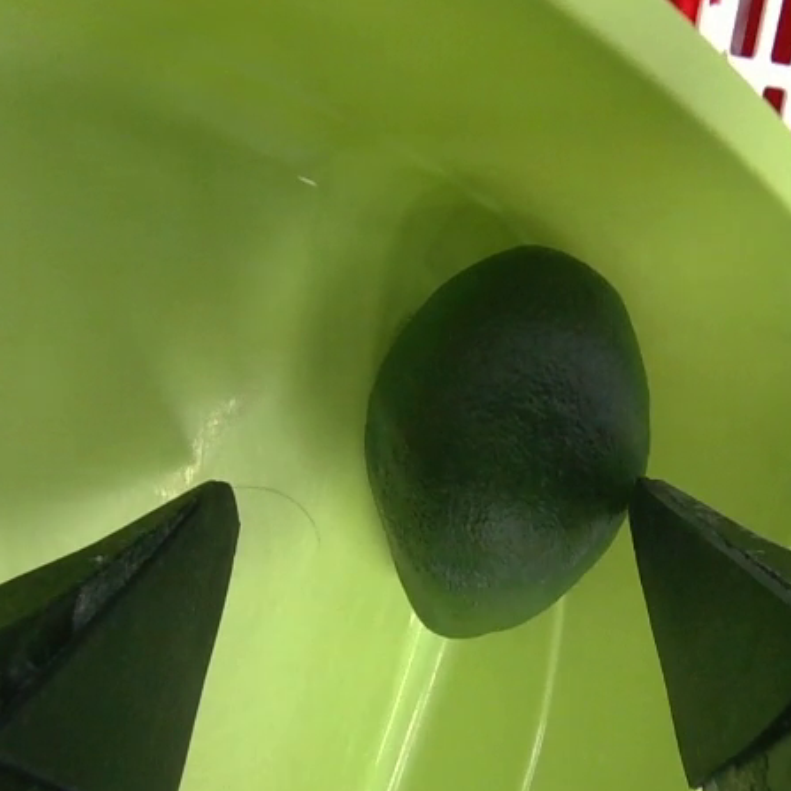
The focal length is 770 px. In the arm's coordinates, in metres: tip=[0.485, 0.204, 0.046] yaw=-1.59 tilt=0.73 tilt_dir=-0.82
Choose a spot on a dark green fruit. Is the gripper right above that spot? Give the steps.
Dark green fruit: at (508, 437)
Going straight down, the gripper lands at: (431, 491)
Gap right in the image: about 0.009 m
Gap up in the image: about 0.014 m
Image right, in the arm's axes = (cos(yaw), sin(yaw)) = (cos(-1.59), sin(-1.59)) = (-0.019, -1.000)
Image up, in the arm's axes = (-sin(yaw), cos(yaw)) = (1.000, -0.019)
Move = gap right * image right + gap up * image up = 0.009 * (-0.019, -1.000) + 0.014 * (1.000, -0.019) = (0.014, -0.009) m
Goal = tip + move = (0.485, 0.204) + (0.014, -0.009) = (0.499, 0.195) m
Length of the move = sqrt(0.014^2 + (-0.009)^2) = 0.017 m
Lined up (within 0.02 m)? 0.017 < 0.02, so yes
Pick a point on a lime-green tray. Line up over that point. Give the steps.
Lime-green tray: at (87, 199)
Going straight down, the gripper lands at: (431, 491)
Gap right in the image: about -0.047 m
Gap up in the image: about 0.056 m
Image right, in the arm's axes = (cos(yaw), sin(yaw)) = (cos(-1.59), sin(-1.59)) = (-0.019, -1.000)
Image up, in the arm's axes = (-sin(yaw), cos(yaw)) = (1.000, -0.019)
Move = gap right * image right + gap up * image up = -0.047 * (-0.019, -1.000) + 0.056 * (1.000, -0.019) = (0.057, 0.046) m
Goal = tip + move = (0.485, 0.204) + (0.057, 0.046) = (0.542, 0.250) m
Length of the move = sqrt(0.057^2 + 0.046^2) = 0.073 m
Already lined up (within 0.02 m)? 0.073 >= 0.02, so no
